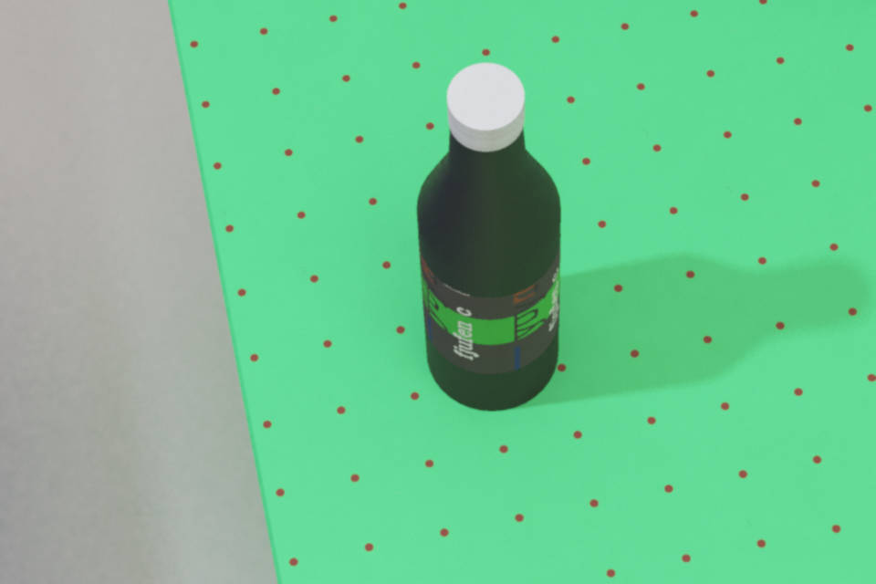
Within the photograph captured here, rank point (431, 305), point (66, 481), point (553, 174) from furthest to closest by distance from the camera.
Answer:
point (66, 481)
point (553, 174)
point (431, 305)

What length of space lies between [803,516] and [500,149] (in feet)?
0.85

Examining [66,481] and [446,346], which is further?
[66,481]

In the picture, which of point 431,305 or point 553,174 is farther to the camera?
point 553,174

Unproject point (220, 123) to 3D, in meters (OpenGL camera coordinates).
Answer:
(-0.102, 0.079, -1.497)

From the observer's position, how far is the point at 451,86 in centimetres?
123.6

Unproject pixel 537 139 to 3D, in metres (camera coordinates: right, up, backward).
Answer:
(0.047, 0.072, -1.489)

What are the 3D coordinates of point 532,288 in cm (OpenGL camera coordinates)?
(3.9, 0.1, -133.0)

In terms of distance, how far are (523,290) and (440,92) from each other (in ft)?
0.66

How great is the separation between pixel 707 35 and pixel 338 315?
22.7 cm

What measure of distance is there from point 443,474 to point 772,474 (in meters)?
0.15

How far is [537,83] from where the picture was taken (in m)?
1.50

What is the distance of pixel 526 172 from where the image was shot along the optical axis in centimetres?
128.1

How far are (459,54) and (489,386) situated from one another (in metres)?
0.19

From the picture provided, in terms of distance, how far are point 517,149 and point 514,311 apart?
0.11 metres

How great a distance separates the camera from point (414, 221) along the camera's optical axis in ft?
4.83

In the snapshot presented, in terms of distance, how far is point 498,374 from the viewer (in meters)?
1.39

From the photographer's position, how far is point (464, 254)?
4.262 ft

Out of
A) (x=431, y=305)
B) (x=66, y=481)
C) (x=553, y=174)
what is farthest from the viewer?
(x=66, y=481)

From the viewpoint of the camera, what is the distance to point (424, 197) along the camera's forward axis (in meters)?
1.31

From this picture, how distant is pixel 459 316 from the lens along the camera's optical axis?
134.7cm

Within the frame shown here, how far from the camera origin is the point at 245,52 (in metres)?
1.51
